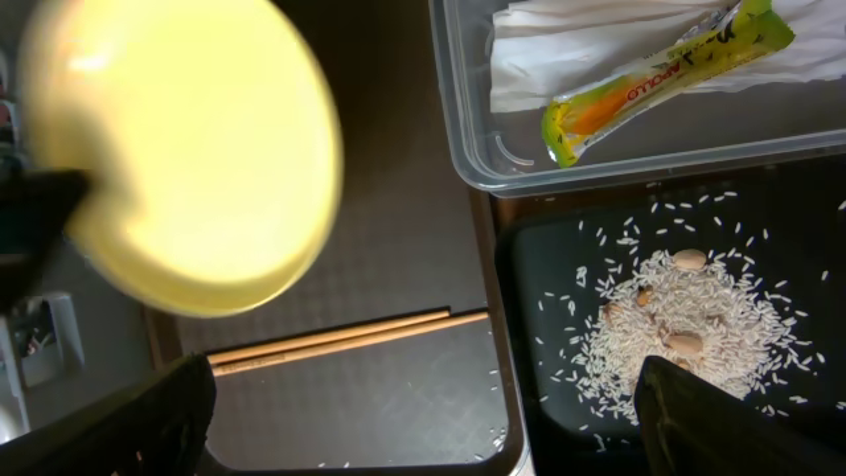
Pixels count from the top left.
To center on the snack wrapper at <660, 66>, the arm must translate right.
The arm brings its fingertips to the white napkin at <569, 48> by translating the gripper 8.9 centimeters to the right, 6.7 centimeters up and 21.1 centimeters forward.
Along the gripper's pointing direction, the snack wrapper at <660, 66> lies ahead of the fingertips by 19.1 centimeters.
In the wrist camera image, the vertical offset of the snack wrapper at <660, 66> from the gripper's pointing line is 5.8 centimeters up.
